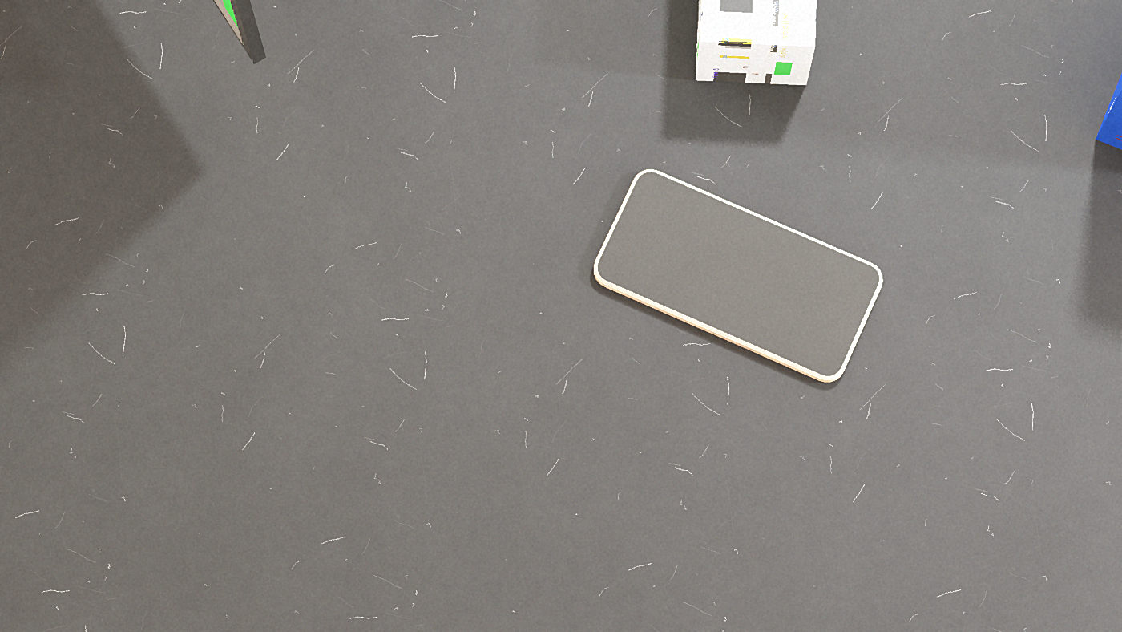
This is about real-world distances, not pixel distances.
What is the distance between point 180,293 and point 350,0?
0.685 feet

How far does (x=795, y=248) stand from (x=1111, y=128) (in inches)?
7.86

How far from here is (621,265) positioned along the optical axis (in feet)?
5.751

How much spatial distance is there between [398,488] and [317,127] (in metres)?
0.227

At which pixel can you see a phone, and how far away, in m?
(738, 275), 1.751 m

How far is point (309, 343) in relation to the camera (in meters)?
1.749

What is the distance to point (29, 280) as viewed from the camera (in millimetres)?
1760

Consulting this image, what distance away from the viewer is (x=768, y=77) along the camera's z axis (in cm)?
178.0

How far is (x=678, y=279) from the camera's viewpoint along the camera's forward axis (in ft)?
5.743

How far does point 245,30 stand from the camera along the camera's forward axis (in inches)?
65.46

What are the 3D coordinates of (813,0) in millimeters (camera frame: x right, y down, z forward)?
(147, -184, 1733)

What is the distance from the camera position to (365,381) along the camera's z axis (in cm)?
174.3

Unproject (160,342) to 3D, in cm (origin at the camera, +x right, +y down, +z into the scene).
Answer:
(-23.5, 1.5, 175.0)

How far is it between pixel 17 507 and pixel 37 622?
0.069 metres

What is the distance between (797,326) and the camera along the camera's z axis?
174.3 cm
